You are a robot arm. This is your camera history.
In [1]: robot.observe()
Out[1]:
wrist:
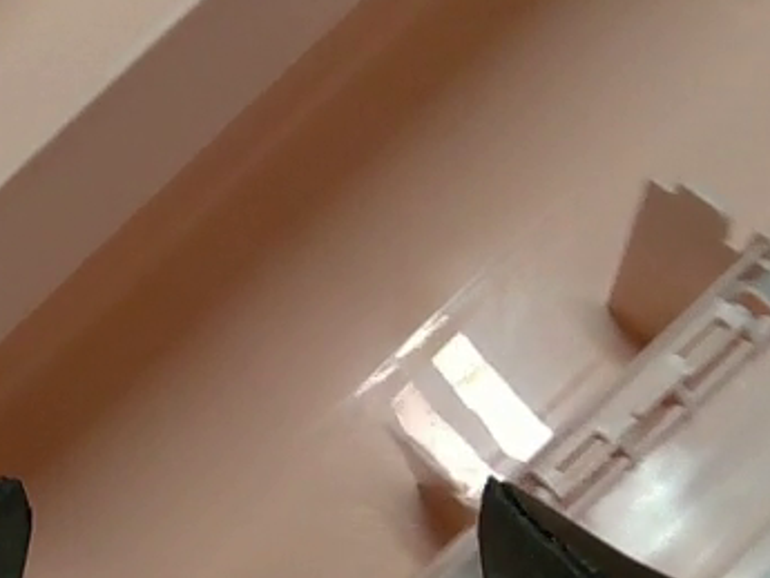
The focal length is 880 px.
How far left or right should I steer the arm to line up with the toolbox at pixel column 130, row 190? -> Probably 0.039 metres to the left.
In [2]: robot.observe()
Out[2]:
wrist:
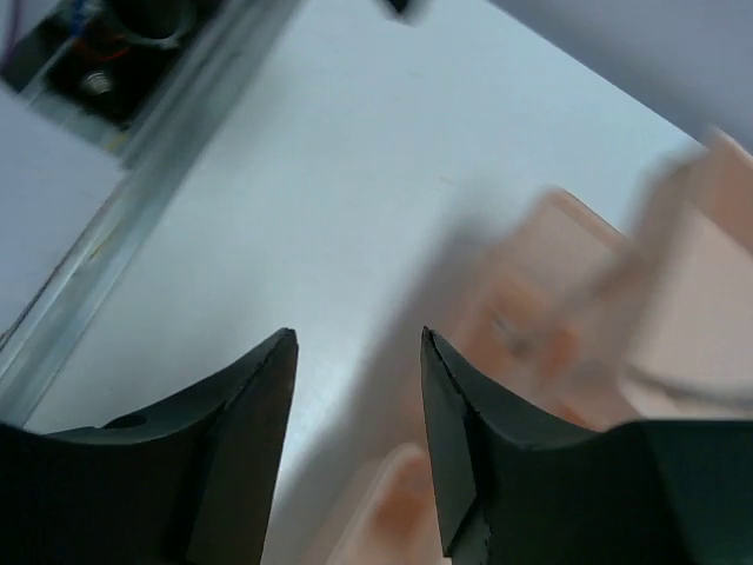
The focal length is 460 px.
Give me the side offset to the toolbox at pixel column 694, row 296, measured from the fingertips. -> About 0.185 metres to the right.
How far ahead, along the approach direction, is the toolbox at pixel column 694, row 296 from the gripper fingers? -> That'd be 0.080 metres.
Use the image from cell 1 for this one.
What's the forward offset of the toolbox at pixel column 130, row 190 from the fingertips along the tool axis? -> 0.119 metres forward.
